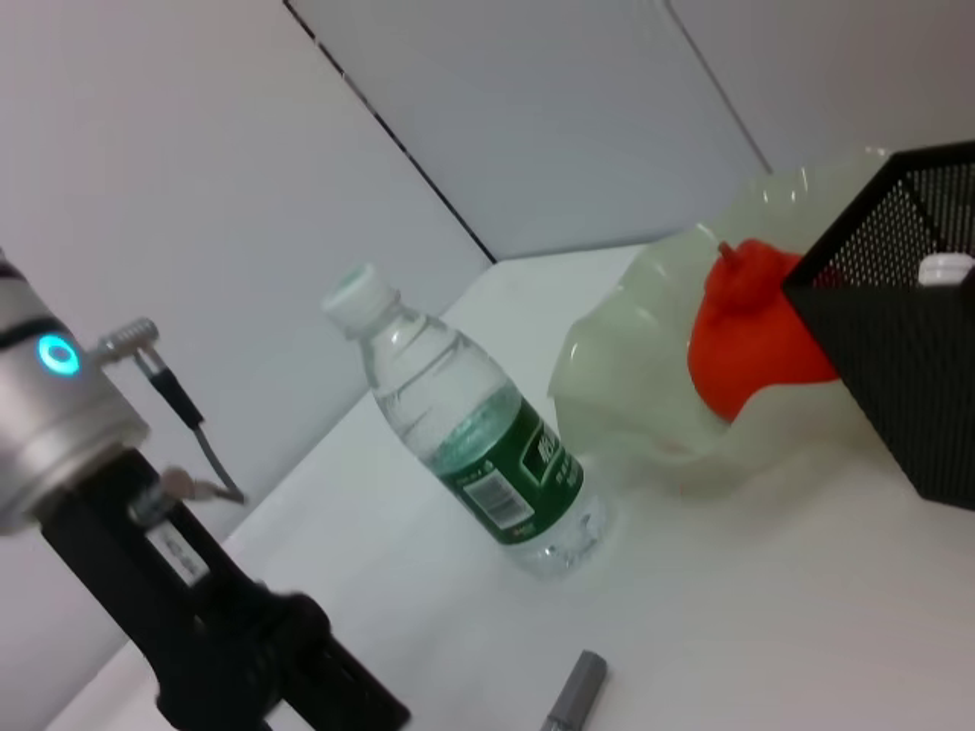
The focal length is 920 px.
### The fruit plate at (620,387) stays where it is. Does the bottle need to be moved left or right to reach it?
Right

### Is the bottle narrow enough for a 80mm grip? Yes or no?
Yes

### where is the bottle at (448,402) relative to the green label at (523,486) in camera left/right, up/down, forward/back terms?
35mm left, 41mm up, 14mm back

